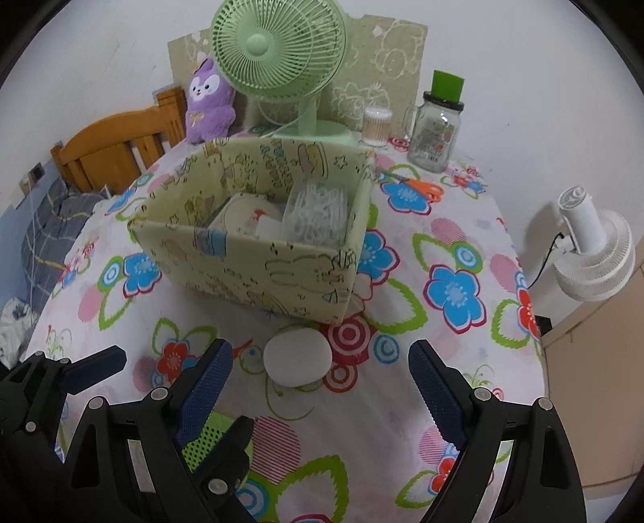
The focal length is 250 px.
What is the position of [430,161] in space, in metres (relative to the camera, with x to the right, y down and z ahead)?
(0.196, -0.202, 0.376)

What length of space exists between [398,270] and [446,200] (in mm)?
180

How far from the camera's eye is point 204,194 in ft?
0.87

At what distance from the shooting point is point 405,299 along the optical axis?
0.24m

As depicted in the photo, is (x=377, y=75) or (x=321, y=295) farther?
(x=377, y=75)

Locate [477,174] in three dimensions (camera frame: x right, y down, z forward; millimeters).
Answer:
(331, -212, 412)

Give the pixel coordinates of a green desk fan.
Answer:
(282, 52)

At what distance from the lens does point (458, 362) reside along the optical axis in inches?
7.88

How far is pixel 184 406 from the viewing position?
0.217 feet

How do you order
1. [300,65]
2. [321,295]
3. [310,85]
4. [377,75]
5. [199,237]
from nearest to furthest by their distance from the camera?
[199,237], [321,295], [300,65], [310,85], [377,75]

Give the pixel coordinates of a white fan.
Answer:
(592, 254)

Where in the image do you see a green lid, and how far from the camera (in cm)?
(447,87), 26.8 cm

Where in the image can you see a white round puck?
(298, 358)

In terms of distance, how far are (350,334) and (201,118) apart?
0.52 metres

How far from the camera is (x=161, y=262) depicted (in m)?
0.21

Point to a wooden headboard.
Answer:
(117,153)

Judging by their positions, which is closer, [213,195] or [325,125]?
[213,195]

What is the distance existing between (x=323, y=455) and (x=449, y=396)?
13.9 centimetres

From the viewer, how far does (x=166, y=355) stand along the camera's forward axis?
201 mm

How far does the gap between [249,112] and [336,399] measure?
622mm

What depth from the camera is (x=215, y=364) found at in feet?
0.31

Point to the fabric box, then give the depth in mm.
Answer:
(242, 274), 179 mm

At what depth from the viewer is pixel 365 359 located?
0.21 meters
